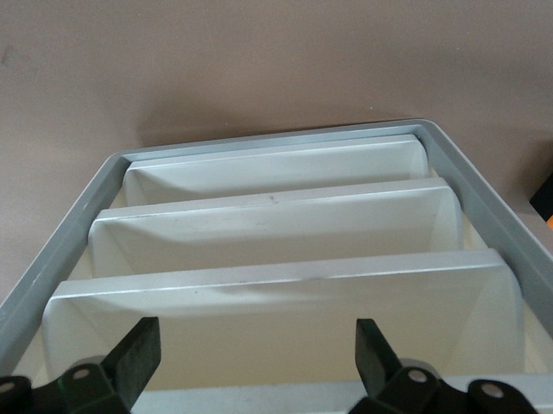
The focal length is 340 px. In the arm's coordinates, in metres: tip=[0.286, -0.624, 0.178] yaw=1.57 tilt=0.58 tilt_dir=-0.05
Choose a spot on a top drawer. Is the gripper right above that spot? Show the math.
Top drawer: pixel (259, 398)
Going straight down, the gripper lands at: (261, 292)
Gap right in the image ≈ 0.004 m
Gap up in the image ≈ 0.010 m, after correcting for the viewing angle (in raw pixels, the point is below the landing spot)
Image right, in the arm's axes = (cos(yaw), sin(yaw)) = (cos(1.57), sin(1.57)) = (0.001, 1.000)
Image up, in the arm's axes = (-sin(yaw), cos(yaw)) = (-1.000, 0.001)
Move = gap right * image right + gap up * image up = 0.004 * (0.001, 1.000) + 0.010 * (-1.000, 0.001) = (-0.010, 0.004) m
New position = tip + move = (0.286, -0.624) + (-0.010, 0.004) = (0.276, -0.620) m
Length of the move = sqrt((-0.010)^2 + 0.004^2) = 0.011 m
Lined up (within 0.02 m)? 0.011 < 0.02, so yes
